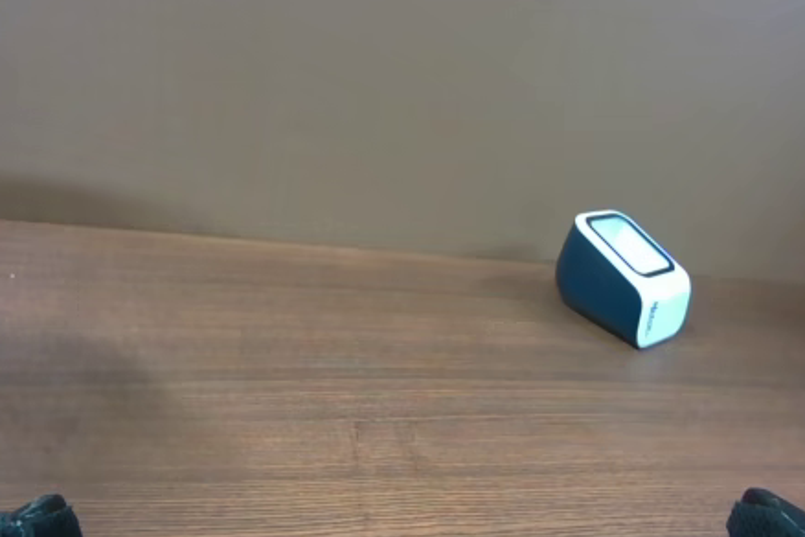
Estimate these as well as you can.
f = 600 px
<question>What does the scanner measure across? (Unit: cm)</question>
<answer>13.3</answer>
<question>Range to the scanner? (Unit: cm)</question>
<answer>53.3</answer>
